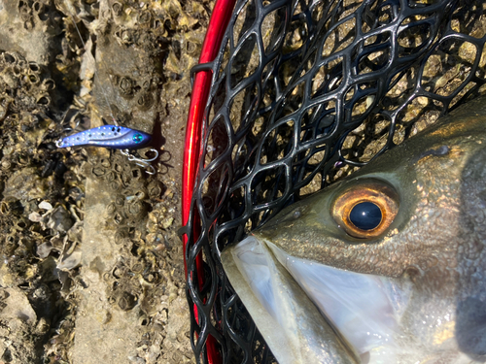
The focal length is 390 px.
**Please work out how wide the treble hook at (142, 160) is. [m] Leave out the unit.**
0.012

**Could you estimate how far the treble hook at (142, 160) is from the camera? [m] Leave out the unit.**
0.214

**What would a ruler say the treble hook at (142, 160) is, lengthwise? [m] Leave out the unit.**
0.022

